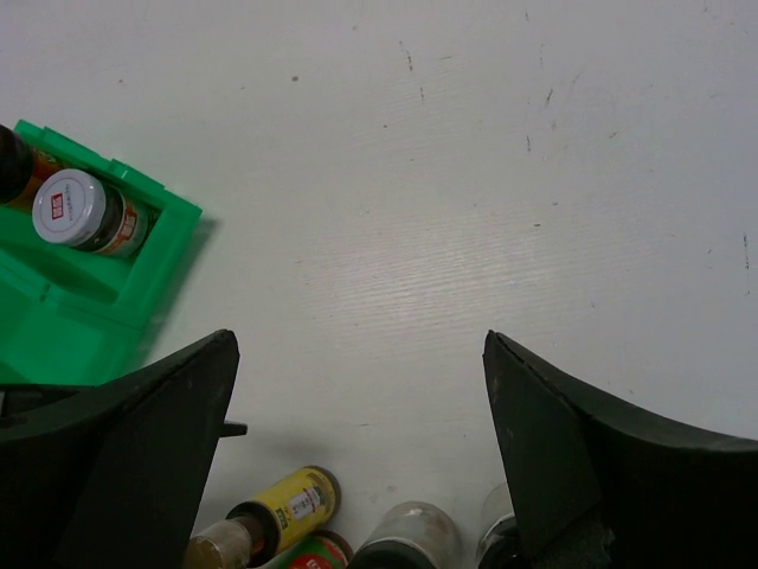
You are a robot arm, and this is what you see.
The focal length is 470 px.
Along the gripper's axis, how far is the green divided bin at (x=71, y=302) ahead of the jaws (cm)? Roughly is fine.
~14 centimetres
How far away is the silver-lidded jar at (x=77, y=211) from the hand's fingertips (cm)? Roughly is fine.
~31 centimetres
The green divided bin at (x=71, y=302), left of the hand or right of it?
left
